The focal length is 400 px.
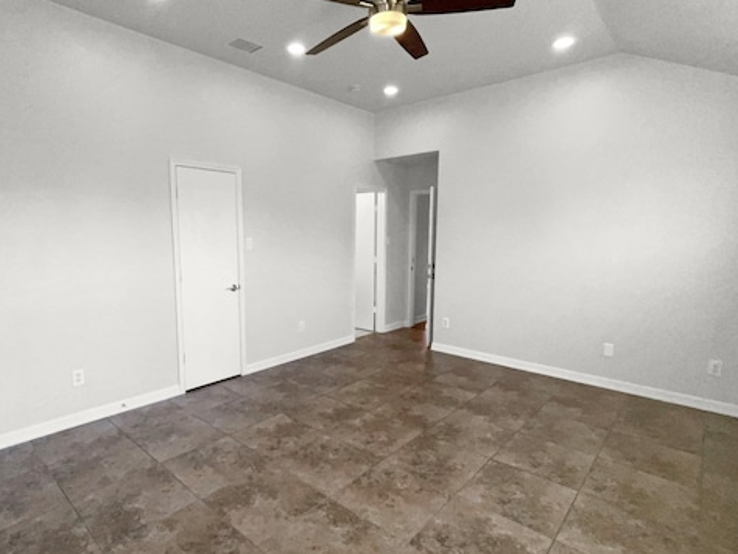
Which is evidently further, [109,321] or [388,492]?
[109,321]

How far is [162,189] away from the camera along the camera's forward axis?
139 inches

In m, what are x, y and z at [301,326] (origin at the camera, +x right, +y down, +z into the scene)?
(-0.88, 0.63, 5.00)

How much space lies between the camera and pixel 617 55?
165 inches

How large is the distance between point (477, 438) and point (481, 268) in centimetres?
244

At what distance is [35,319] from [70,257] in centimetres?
54

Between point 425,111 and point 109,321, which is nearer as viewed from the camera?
point 109,321

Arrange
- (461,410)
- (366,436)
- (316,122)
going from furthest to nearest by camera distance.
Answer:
(316,122) > (461,410) > (366,436)

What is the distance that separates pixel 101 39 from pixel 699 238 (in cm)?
529

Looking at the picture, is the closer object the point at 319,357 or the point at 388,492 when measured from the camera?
the point at 388,492

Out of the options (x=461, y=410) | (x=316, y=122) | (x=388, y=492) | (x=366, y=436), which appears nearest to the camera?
(x=388, y=492)

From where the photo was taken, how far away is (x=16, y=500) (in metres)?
2.09

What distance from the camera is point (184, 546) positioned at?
72.6 inches

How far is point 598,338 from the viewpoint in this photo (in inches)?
173

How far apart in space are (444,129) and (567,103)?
134cm

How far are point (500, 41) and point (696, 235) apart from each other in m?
2.41

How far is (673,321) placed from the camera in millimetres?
4025

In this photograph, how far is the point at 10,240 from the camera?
263cm

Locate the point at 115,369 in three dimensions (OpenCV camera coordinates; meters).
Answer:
(-2.22, 0.81, 3.24)

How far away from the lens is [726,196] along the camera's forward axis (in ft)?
12.4

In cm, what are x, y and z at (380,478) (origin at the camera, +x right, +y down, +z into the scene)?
(6, 130, 253)

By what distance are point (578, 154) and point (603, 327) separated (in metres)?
1.77

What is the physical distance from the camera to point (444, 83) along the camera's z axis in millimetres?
4764
